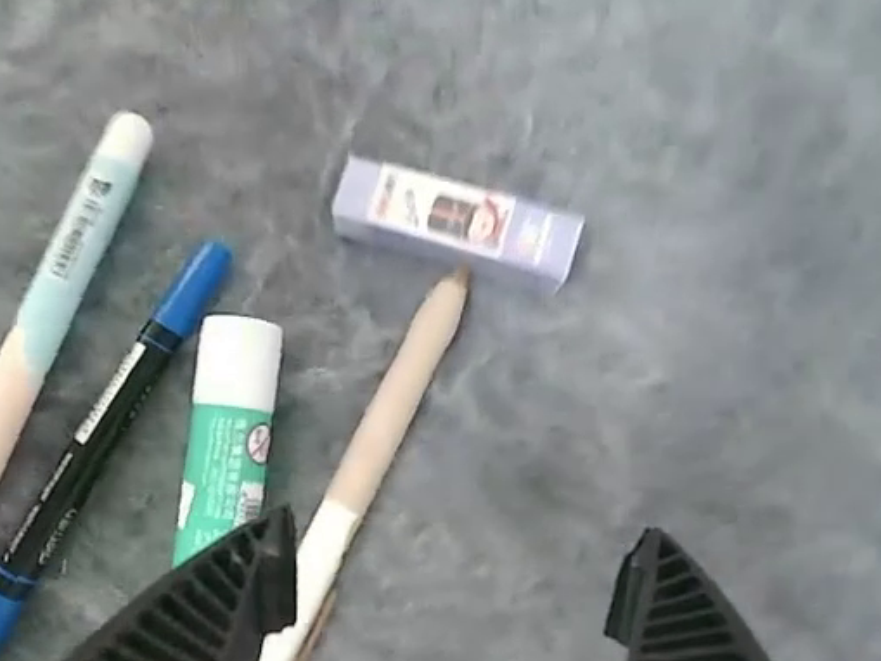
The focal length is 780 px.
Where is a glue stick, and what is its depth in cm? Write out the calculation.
Position in the image: (231, 435)
Edge pixels: (187, 437), (268, 447)
Size in pixels = sqrt((268 - 187)^2 + (447 - 437)^2) = 82 px
Real size ≈ 1.9 cm
Distance from the camera = focal length * real size / size in pixels = 780 * 1.9 / 82 = 18.1 cm
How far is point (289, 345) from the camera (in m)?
0.204
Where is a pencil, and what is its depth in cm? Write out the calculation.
Position in the image: (385, 410)
Edge pixels: (324, 497), (363, 515)
Size in pixels = sqrt((363 - 324)^2 + (515 - 497)^2) = 43 px
Real size ≈ 1.1 cm
Distance from the camera = focal length * real size / size in pixels = 780 * 1.1 / 43 = 20.0 cm
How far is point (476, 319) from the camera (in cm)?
20.3
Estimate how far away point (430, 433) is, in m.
0.197
